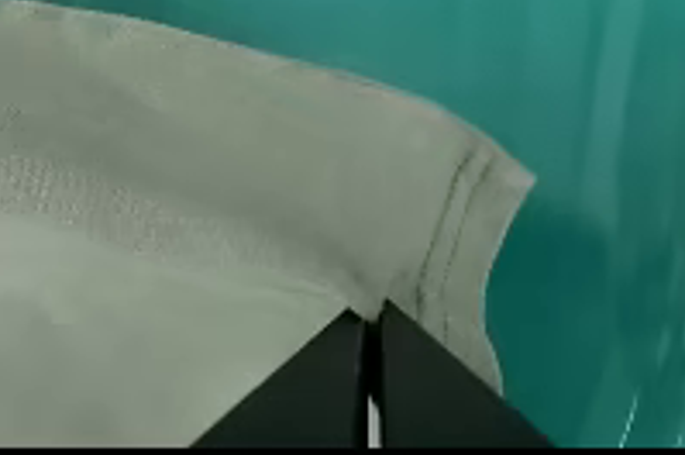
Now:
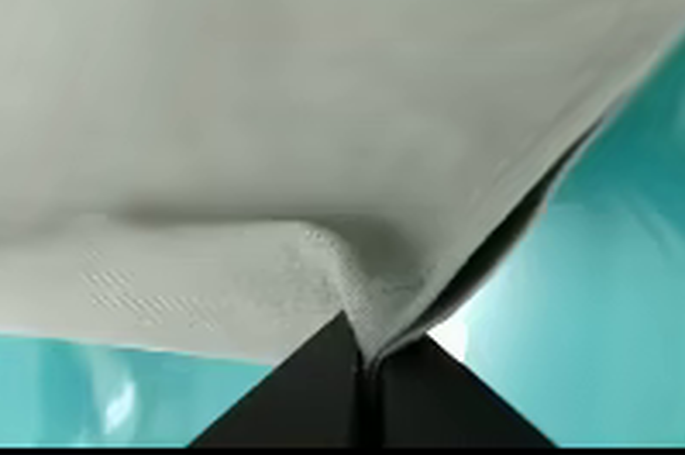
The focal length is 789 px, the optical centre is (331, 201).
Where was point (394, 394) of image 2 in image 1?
on the gripper
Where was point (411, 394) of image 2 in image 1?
on the gripper
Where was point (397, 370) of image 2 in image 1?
on the gripper
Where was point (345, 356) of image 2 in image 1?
on the gripper
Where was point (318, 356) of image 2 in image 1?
on the gripper
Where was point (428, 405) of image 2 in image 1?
on the gripper
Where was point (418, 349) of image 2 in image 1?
on the gripper
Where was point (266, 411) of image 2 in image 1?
on the gripper
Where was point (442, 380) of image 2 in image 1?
on the gripper
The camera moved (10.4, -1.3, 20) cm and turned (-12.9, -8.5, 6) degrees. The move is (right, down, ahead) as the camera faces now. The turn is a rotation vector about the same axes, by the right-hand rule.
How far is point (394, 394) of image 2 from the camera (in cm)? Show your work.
In image 1: it moves with the camera, so can't triangulate
Depth ≈ 12.2 cm
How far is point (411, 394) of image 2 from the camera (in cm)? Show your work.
In image 1: it moves with the camera, so can't triangulate
Depth ≈ 12.0 cm
